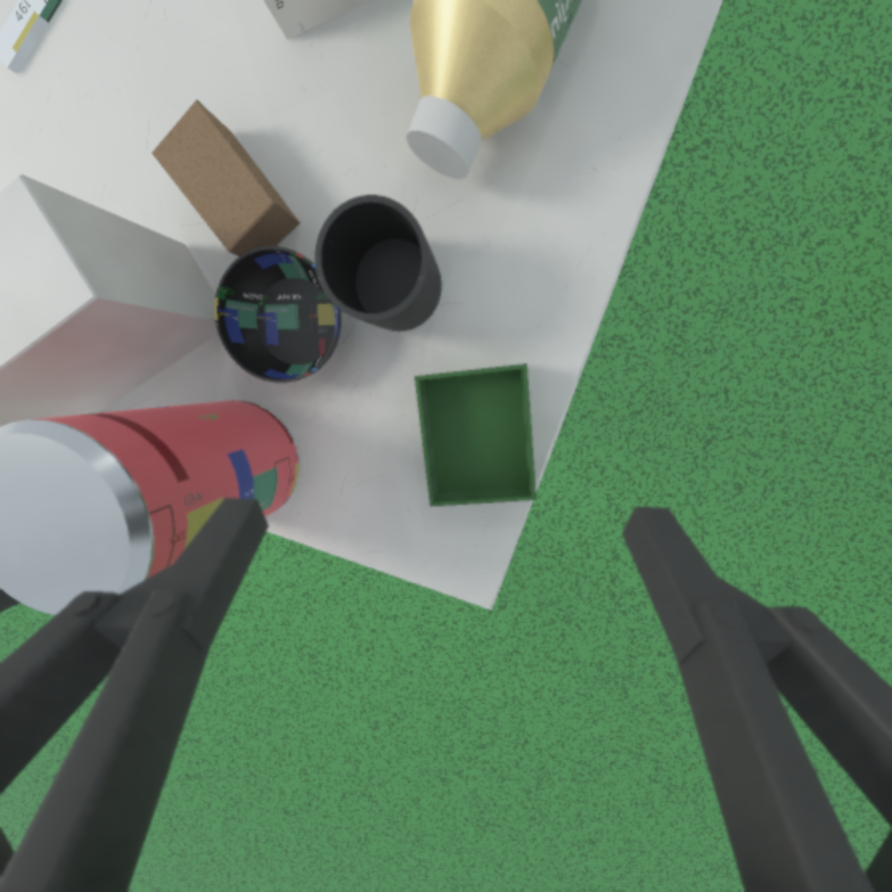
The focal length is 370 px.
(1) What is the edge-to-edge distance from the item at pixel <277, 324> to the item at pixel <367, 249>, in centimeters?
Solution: 0.5 centimetres.
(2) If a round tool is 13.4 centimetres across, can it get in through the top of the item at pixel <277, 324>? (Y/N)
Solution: N.
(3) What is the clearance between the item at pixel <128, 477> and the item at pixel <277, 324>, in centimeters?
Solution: 2.0 centimetres.
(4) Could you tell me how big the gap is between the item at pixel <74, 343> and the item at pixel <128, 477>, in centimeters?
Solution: 3.4 centimetres.
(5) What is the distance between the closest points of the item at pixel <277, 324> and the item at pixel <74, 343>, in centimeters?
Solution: 0.6 centimetres.
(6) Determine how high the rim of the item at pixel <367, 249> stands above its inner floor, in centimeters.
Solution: 4.1 centimetres.
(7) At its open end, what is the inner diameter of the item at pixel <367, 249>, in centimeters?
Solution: 4.4 centimetres.
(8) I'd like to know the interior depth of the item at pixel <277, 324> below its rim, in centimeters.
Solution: 2.1 centimetres.
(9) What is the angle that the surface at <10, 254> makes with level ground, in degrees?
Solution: 0 deg.
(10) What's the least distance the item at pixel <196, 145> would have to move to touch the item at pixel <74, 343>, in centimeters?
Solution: 2.6 centimetres.
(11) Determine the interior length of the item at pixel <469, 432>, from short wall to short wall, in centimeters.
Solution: 6.7 centimetres.
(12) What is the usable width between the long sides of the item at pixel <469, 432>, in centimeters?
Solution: 5.3 centimetres.
